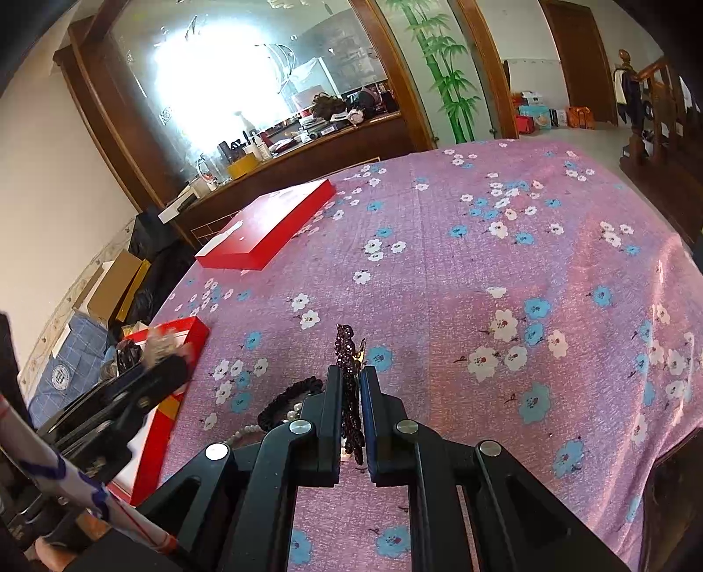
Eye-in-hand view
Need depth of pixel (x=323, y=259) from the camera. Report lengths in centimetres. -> The camera is 35.2 centimetres from pixel (x=323, y=259).
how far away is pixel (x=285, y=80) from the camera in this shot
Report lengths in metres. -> Its depth is about 0.666 metres.
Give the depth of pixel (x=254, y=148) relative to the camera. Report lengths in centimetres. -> That's 78.5 centimetres.
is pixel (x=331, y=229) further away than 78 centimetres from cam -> no
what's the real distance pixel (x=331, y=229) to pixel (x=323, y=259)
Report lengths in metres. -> Looks like 0.076 metres.
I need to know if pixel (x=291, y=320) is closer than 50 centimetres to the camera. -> yes
